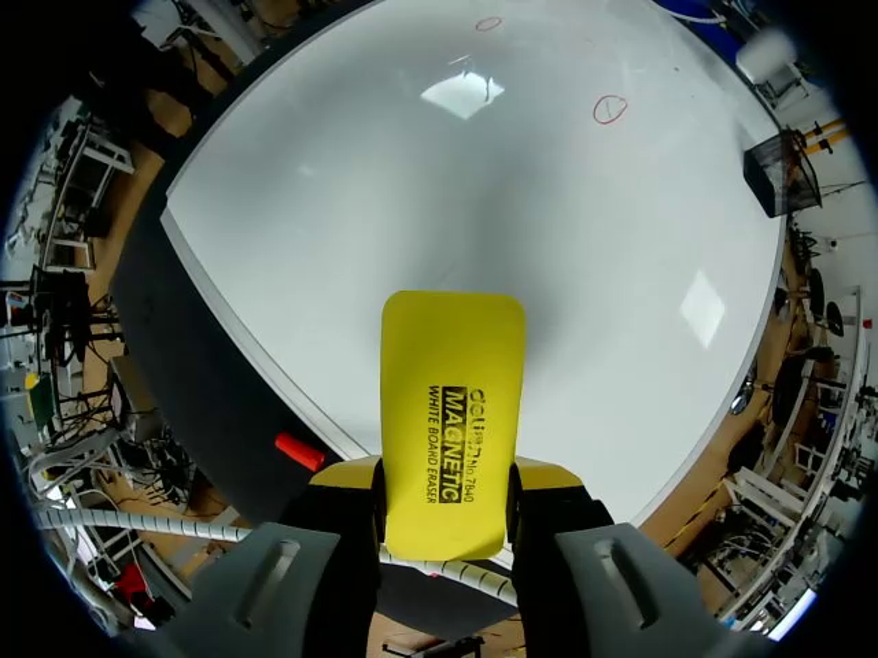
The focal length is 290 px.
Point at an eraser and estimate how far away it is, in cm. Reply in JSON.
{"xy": [453, 372], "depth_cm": 8.6}
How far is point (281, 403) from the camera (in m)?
0.184
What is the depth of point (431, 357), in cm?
8.7
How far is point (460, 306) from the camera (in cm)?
8.8
